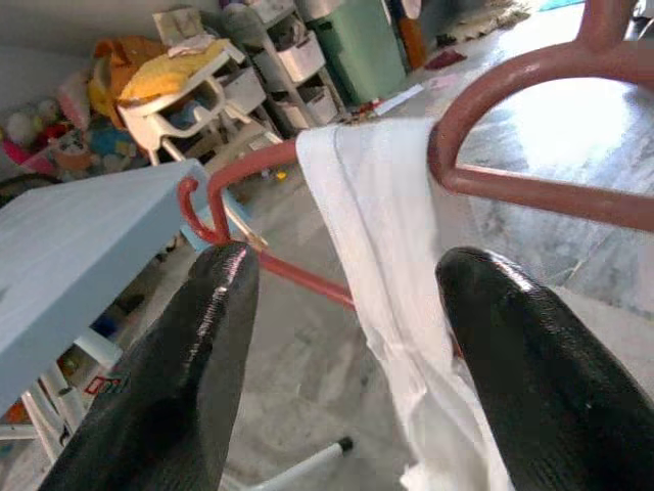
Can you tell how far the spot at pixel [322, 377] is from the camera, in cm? 105.0 centimeters
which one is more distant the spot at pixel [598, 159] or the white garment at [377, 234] the spot at pixel [598, 159]
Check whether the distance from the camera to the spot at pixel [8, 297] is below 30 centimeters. no
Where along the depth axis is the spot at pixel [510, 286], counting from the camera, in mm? 77 millimeters
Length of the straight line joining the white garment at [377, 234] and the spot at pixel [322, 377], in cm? 94.6 centimeters
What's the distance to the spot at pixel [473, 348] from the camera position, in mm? 85 millimeters
